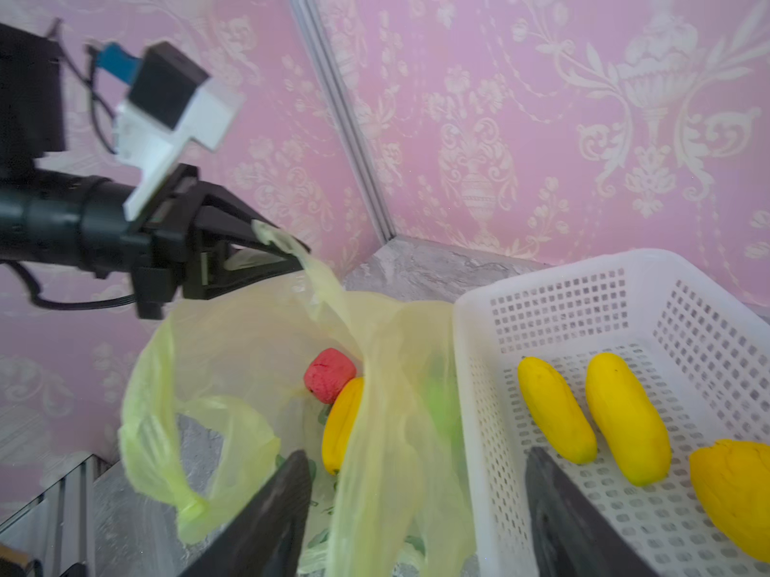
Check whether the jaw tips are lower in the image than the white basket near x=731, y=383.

Yes.

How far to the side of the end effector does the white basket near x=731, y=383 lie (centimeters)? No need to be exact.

29 centimeters to the right.

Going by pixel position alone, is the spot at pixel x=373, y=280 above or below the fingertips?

Above.

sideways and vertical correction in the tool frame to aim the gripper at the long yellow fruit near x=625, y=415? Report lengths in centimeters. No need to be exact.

20 centimeters to the right; 16 centimeters down.

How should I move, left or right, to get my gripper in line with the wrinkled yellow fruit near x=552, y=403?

Right.

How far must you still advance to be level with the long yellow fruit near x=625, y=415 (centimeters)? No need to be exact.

16 centimeters.

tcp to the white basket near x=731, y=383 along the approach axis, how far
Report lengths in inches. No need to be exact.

6 inches.

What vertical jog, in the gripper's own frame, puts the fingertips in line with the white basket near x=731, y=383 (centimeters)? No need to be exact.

12 centimeters down.

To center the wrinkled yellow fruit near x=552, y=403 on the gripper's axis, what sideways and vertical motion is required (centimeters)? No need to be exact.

15 centimeters to the right; 17 centimeters down.

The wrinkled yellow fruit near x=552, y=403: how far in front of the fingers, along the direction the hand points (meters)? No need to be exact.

0.19 meters.

